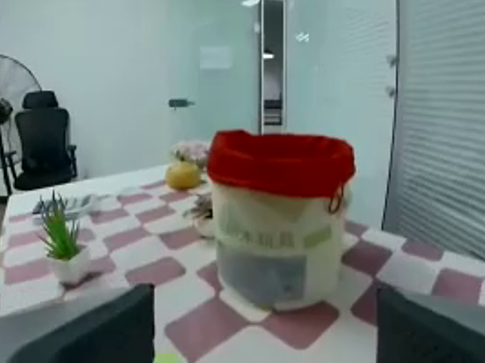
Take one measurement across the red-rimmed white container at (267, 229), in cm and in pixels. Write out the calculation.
Real size: about 14.3 cm
Edge pixels: (215, 216), (341, 226)
Size in pixels = sqrt((341 - 215)^2 + (226 - 216)^2) = 126 px
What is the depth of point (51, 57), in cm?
221.1
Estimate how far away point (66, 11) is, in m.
2.147
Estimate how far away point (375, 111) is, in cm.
90.7
